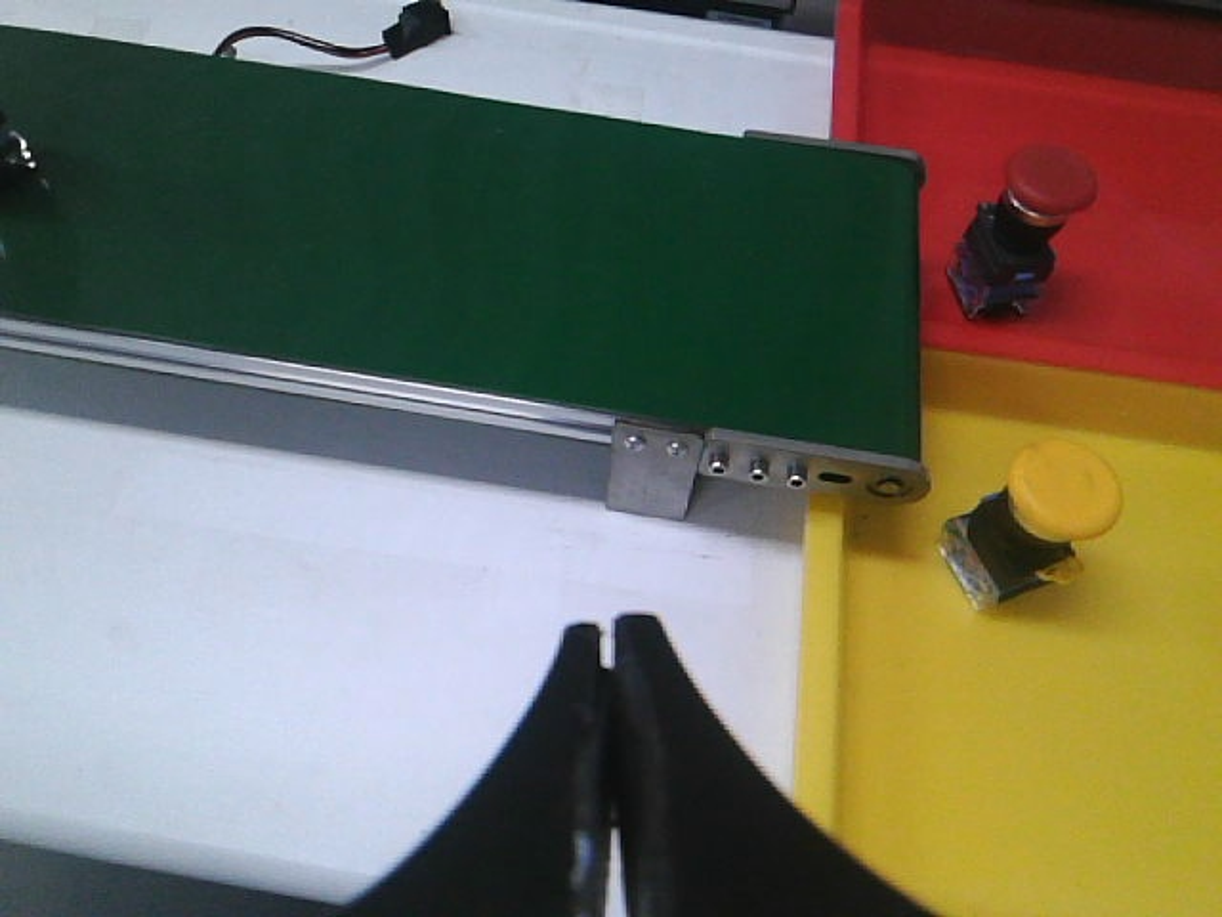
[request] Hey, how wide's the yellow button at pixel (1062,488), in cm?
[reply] 3.7 centimetres or so.
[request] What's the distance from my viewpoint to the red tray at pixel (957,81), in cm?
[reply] Approximately 53.9 centimetres.
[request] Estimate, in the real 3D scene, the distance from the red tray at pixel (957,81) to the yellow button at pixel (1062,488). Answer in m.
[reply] Estimated: 0.309 metres.
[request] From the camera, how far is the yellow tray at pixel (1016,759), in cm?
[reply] I'd say 34.9 centimetres.
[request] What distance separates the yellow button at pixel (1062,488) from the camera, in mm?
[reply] Looks like 325 millimetres.
